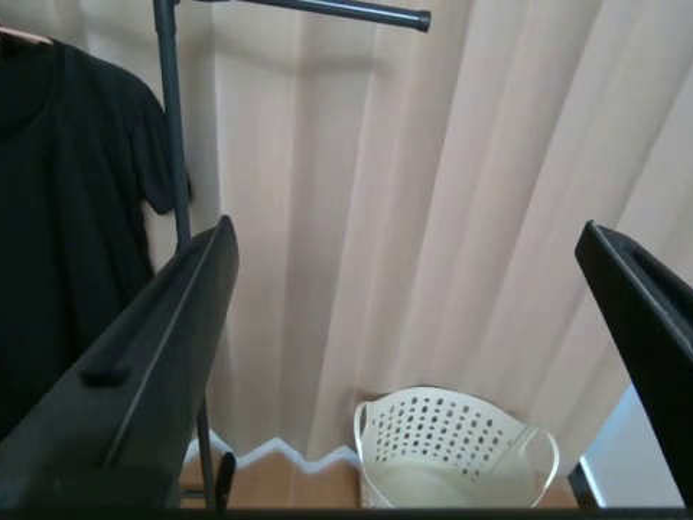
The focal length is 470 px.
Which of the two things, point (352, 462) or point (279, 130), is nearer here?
point (279, 130)

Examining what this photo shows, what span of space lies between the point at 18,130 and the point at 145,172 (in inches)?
6.85

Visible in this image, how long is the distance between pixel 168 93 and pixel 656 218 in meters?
0.826

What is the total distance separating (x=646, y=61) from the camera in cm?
65.0

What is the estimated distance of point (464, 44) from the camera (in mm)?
659

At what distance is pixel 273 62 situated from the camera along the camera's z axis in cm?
73.0

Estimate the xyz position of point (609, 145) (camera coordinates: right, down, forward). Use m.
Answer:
(0.430, -0.187, 0.732)

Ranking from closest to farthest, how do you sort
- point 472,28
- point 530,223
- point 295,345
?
point 472,28, point 530,223, point 295,345

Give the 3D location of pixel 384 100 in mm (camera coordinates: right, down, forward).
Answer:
(62, -253, 736)

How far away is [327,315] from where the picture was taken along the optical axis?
1008mm

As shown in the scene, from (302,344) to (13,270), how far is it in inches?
22.76

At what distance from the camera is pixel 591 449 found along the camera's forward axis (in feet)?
4.302

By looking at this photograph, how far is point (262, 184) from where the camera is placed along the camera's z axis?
860 millimetres

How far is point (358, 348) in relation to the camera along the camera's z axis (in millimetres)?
1087

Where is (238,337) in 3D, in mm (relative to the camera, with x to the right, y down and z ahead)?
(-237, 171, 1053)

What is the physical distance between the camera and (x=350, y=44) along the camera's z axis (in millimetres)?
682

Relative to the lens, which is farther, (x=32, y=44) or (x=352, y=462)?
(x=352, y=462)

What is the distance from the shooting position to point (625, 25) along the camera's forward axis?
62.5cm

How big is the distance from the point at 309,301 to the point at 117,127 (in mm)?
486

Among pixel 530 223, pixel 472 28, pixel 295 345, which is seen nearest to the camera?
pixel 472 28

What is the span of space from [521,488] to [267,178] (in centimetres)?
92.7

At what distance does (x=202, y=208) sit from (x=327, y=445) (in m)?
0.784

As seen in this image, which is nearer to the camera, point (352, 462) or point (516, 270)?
point (516, 270)
